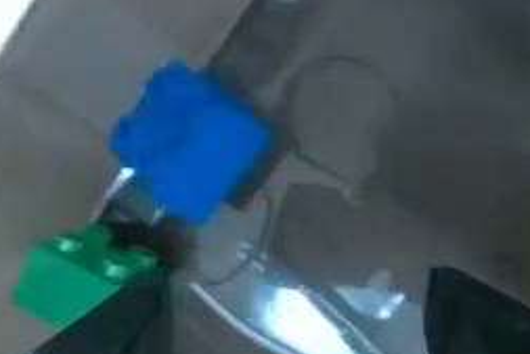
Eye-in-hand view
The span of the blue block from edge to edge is 36 mm.
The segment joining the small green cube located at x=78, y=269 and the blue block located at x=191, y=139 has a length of 47 mm.
